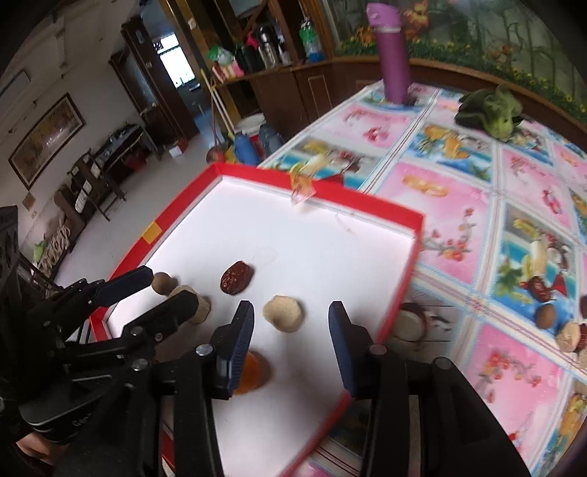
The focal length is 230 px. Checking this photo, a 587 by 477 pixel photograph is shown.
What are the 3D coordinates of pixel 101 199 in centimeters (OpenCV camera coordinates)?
(-298.6, -76.9, 257.0)

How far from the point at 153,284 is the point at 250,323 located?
0.132 m

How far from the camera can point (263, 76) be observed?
1.139 metres

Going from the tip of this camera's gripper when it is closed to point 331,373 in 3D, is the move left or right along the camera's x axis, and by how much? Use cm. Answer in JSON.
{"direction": "right", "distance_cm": 2.5}

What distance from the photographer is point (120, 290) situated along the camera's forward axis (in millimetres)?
140

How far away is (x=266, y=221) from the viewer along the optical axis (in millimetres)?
220

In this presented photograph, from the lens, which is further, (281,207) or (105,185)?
(105,185)

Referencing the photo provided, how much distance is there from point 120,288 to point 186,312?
0.237ft

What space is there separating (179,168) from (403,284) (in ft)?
9.067

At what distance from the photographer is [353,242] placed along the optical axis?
7.17 inches

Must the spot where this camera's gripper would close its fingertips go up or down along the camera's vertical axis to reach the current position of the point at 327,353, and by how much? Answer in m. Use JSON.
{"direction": "down", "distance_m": 0.032}

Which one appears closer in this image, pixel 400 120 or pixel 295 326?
pixel 295 326

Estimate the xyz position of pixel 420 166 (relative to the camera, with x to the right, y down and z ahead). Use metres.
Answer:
(0.153, -0.097, 0.222)

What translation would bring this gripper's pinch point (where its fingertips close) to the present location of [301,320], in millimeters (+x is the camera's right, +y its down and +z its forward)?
(6, 13, 20)

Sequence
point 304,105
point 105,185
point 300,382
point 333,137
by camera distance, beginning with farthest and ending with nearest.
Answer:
point 105,185
point 304,105
point 333,137
point 300,382

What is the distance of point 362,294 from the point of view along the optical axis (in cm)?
15.5

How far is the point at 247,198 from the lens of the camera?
0.248m

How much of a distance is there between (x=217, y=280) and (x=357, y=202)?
140 mm

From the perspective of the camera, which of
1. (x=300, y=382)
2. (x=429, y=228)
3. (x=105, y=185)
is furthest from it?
(x=105, y=185)

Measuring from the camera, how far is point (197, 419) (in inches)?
1.76

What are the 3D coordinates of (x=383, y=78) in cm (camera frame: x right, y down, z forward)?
(18.2, -33.2, 32.1)

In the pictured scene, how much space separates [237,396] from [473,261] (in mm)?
209

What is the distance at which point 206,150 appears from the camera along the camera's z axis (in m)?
2.366

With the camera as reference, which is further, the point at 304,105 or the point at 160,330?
the point at 304,105

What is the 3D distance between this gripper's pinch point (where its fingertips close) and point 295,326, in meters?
0.022

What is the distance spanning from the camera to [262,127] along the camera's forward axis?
1.398 metres

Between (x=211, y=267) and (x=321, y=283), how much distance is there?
0.103m
